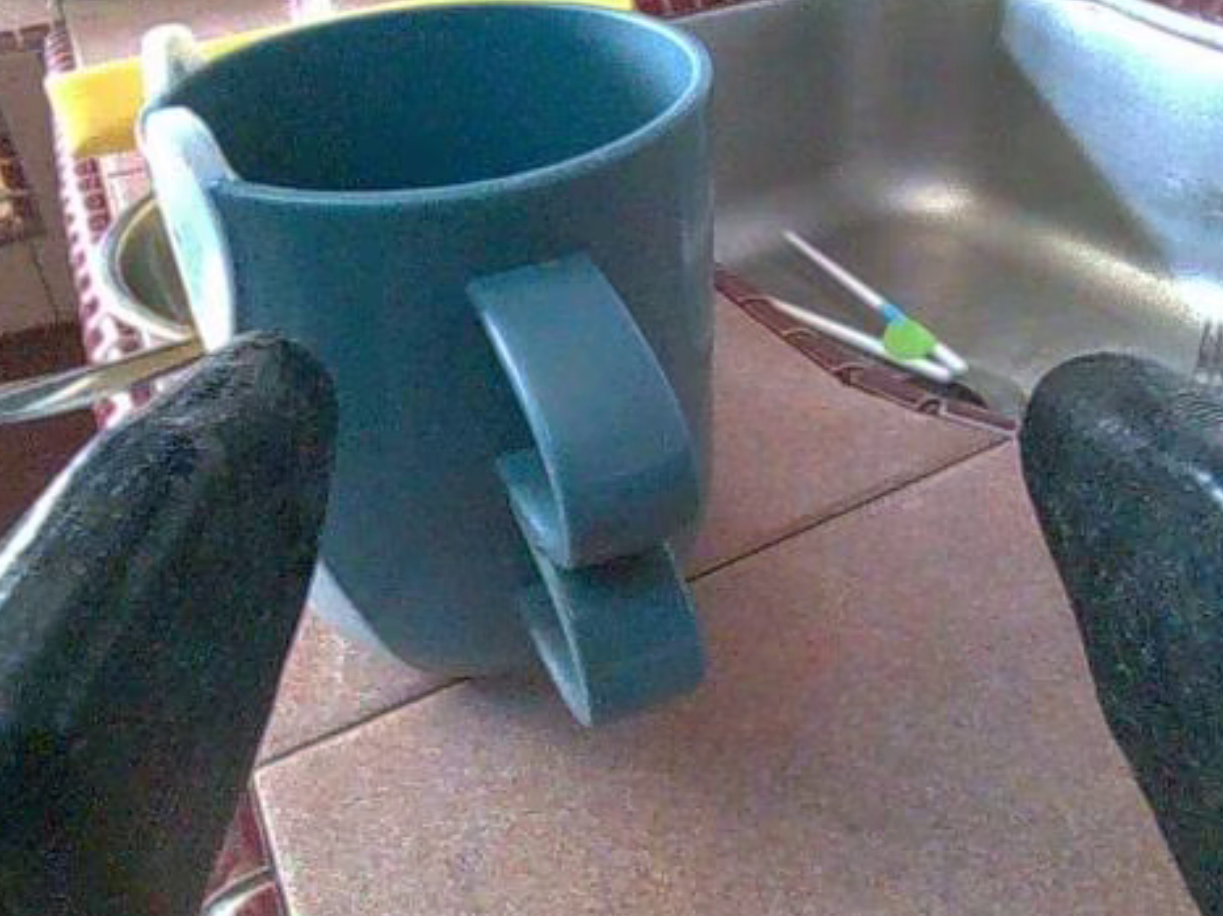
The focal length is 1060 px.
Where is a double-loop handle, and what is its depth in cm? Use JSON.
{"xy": [607, 405], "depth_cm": 11.2}
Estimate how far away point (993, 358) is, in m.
0.51
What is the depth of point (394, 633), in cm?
16.0
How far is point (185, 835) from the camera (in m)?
0.07
